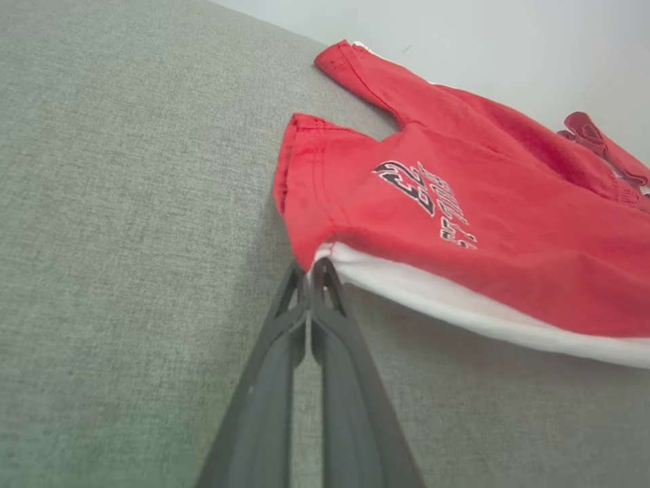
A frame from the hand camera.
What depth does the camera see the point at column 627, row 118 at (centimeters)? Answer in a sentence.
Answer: Seen from the camera, the point at column 627, row 118 lies at a depth of 73.6 cm.
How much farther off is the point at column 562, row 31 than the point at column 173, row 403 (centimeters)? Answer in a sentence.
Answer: From the viewpoint, the point at column 562, row 31 is farther than the point at column 173, row 403 by approximately 48.5 cm.
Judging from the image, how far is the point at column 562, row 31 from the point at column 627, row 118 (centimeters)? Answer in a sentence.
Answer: The distance from the point at column 562, row 31 to the point at column 627, row 118 is 30.7 cm.
